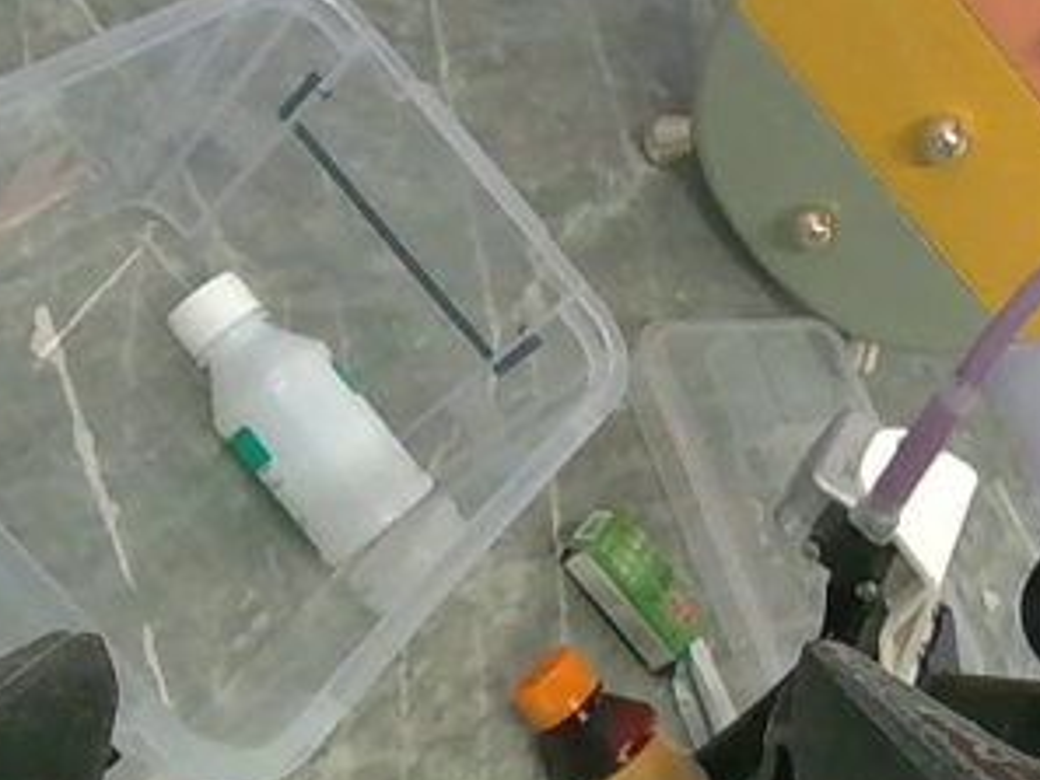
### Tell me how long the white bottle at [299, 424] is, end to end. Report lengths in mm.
Roughly 100 mm.

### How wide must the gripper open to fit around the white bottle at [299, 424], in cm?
4.4 cm

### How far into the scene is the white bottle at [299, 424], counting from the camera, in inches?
17.6 in, roughly.

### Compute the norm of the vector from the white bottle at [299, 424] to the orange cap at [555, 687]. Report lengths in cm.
It's about 13.4 cm.

